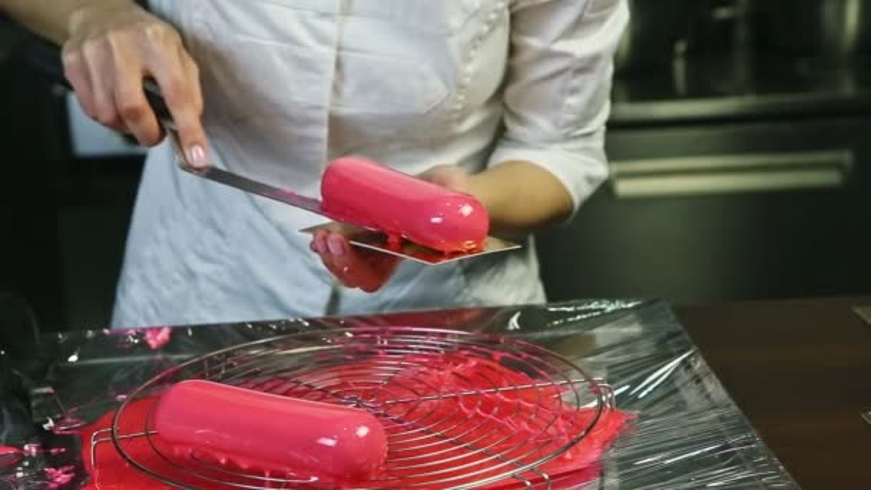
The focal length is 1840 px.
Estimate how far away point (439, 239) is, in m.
1.118
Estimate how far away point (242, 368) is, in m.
1.175
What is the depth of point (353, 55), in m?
1.322
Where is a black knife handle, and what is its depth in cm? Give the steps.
Pixel: (56, 75)
Edge pixels: (22, 52), (168, 106)
Apparent size = sqrt((168 - 22)**2 + (106 - 52)**2) = 156 px
Physical size ~ 12.0 cm
Depth = focal length * physical size / apparent size = 1840 * 12.0 / 156 = 141.5 cm
